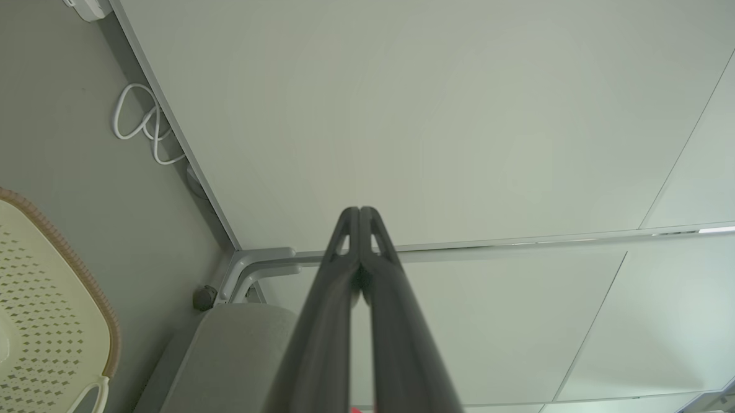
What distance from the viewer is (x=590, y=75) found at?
1.944 ft

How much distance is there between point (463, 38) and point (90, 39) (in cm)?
71.6

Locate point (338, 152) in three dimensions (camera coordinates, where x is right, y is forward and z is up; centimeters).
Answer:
(-6.5, 70.0, 12.6)

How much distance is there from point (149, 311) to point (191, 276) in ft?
0.491

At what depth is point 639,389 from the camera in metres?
1.464

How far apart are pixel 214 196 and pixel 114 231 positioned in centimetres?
24.0

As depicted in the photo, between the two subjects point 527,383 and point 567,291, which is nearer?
point 567,291

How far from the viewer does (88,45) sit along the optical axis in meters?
0.539

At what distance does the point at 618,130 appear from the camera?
66.3cm

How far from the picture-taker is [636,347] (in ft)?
3.979

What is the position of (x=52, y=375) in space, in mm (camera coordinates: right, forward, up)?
(-422, 386, -228)

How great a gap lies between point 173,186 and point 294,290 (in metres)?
0.494

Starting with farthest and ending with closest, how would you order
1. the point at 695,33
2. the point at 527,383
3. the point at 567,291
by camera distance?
the point at 527,383 > the point at 567,291 > the point at 695,33

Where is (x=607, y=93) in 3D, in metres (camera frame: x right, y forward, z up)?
(0.509, 0.612, 0.240)

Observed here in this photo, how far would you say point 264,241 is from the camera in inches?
34.72

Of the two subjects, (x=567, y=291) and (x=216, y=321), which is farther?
(x=567, y=291)

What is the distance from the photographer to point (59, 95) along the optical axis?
0.484m

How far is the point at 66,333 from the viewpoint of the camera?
15.32 inches

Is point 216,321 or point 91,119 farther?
point 216,321

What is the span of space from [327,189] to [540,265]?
69.5 centimetres

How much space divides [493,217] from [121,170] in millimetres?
879

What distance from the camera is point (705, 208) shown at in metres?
0.794

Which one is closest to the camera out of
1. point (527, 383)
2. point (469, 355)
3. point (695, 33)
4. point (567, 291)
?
point (695, 33)
